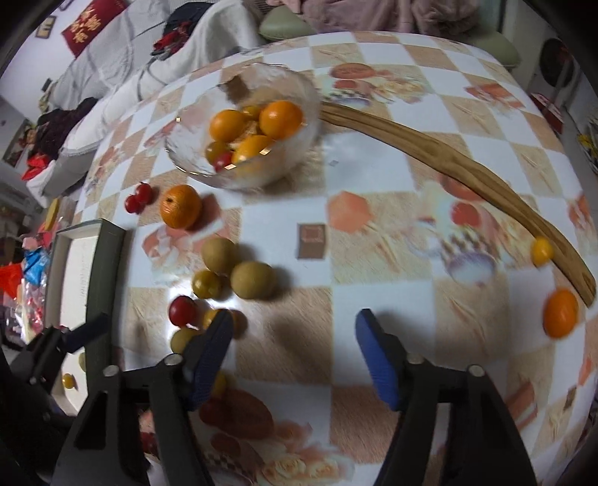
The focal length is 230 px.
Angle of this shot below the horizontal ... 68°
